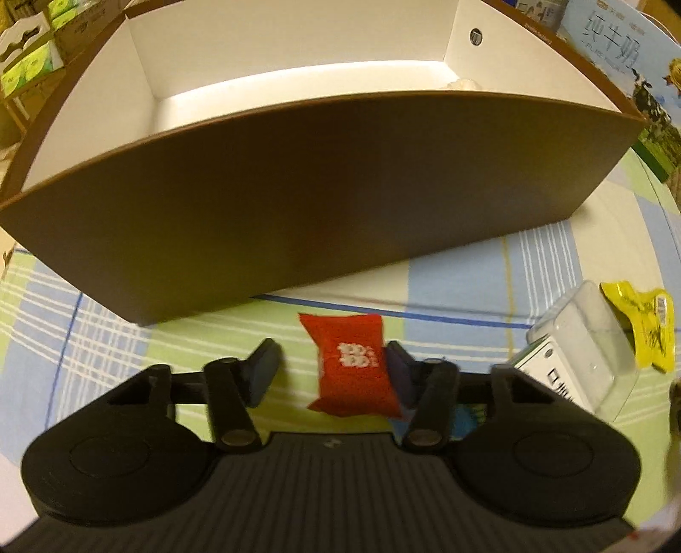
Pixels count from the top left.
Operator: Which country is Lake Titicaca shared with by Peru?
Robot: Peru shares Lake Titicaca with Bolivia.
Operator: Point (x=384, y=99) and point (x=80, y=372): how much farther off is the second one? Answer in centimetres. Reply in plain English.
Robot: About 7.7 centimeters further away.
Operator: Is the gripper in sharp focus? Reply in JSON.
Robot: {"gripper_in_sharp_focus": false}
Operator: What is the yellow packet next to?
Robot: The yellow packet is next to a clear plastic container.
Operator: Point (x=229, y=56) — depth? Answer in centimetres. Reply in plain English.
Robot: Around 25.4 centimeters.
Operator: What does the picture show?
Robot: A black gripper reaches toward a small red item on a table with a checked cloth, in front of an open box that is brown outside and white inside.
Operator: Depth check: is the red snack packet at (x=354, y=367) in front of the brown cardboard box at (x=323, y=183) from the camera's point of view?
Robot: No.
